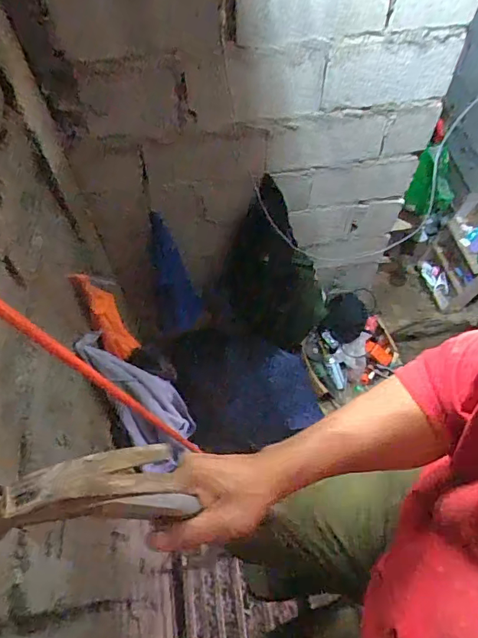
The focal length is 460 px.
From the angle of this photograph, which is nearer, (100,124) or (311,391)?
(100,124)

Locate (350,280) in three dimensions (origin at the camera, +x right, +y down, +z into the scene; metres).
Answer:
(0.491, -0.170, 2.031)

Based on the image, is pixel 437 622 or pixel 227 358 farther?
pixel 227 358

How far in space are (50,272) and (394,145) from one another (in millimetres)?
1102

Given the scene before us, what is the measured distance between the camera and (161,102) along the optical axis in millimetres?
1176

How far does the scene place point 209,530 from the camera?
381mm

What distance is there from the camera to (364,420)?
44.4cm

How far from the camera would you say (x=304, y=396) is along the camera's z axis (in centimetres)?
214.9

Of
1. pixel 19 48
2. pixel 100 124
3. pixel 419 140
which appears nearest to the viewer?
pixel 19 48

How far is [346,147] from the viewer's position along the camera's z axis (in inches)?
56.51

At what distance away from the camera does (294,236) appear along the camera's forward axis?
1732mm

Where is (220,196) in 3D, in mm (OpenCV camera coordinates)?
(-61, -400, 1509)

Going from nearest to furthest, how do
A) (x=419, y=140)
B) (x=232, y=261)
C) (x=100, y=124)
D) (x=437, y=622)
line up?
1. (x=437, y=622)
2. (x=100, y=124)
3. (x=419, y=140)
4. (x=232, y=261)

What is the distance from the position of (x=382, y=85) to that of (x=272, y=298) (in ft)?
3.118

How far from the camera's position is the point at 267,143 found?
135.7 centimetres

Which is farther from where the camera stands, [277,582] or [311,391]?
[311,391]

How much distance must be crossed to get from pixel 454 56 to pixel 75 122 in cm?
100.4

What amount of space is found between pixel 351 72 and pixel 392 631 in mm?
1249

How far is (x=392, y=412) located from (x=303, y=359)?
168.7 cm

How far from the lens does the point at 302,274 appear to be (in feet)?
6.328

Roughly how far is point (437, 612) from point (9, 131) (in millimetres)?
1106

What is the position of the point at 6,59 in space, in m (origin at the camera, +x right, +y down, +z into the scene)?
(-0.483, -0.538, 0.959)

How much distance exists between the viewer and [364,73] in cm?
123.5
